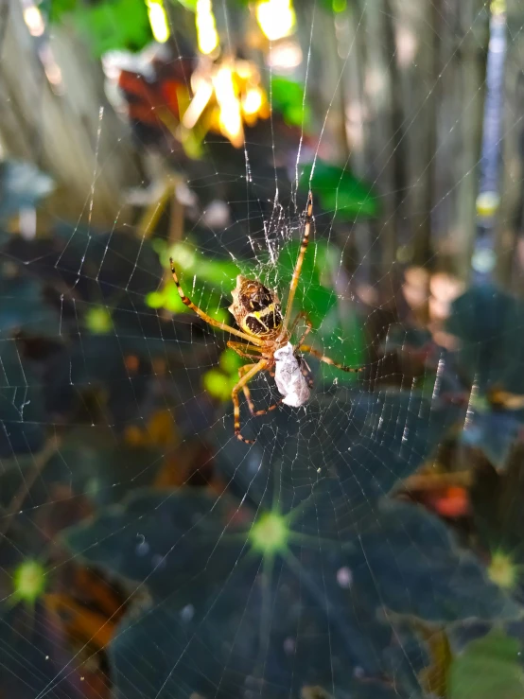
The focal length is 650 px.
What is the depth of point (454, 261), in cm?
13.9
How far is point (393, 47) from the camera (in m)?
0.126
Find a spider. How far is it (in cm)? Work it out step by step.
Position in the image: (268, 338)
Edge pixels: (253, 442), (309, 192)
Apparent size = sqrt((309 - 253)^2 + (442 - 192)^2) = 256 px
True size: about 5.0 cm
Distance = focal length * true size / apparent size = 650 * 5.0 / 256 = 12.7 cm
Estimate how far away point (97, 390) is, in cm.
11.3
